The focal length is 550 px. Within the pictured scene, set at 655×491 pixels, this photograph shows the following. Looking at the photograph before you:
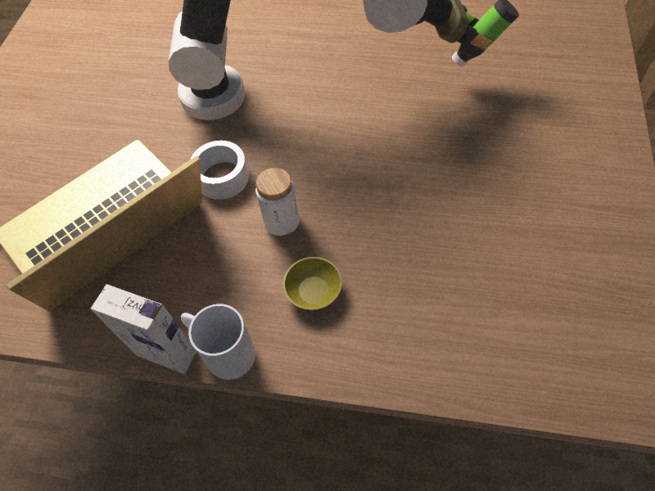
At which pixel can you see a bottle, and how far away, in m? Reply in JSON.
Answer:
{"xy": [489, 29], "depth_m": 1.014}

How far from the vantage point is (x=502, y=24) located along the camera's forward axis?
1002 millimetres

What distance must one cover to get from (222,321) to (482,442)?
1.128 metres

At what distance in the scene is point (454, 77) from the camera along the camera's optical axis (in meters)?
1.153

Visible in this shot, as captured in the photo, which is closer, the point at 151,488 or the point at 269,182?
the point at 269,182

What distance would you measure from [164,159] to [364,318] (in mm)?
507

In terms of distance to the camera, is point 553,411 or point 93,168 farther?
point 93,168

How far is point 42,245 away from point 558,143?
96.0cm

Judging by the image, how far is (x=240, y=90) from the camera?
3.656 feet

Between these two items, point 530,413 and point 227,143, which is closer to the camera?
point 530,413

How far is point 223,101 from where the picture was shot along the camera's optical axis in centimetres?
109.7

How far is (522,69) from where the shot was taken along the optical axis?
45.48 inches

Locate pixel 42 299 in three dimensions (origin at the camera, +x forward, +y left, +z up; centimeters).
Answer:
(83.9, 43.1, -8.1)

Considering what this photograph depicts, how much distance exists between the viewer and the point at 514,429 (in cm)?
79.0

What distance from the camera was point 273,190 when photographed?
0.872 meters

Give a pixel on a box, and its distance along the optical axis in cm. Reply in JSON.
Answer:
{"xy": [144, 328], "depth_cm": 69.7}

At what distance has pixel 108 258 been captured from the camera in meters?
0.896

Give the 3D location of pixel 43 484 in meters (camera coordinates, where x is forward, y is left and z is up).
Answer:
(1.641, 0.842, -0.708)

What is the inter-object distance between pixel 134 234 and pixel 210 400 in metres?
0.998

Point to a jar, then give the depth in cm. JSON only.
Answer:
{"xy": [277, 201], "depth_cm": 88.2}
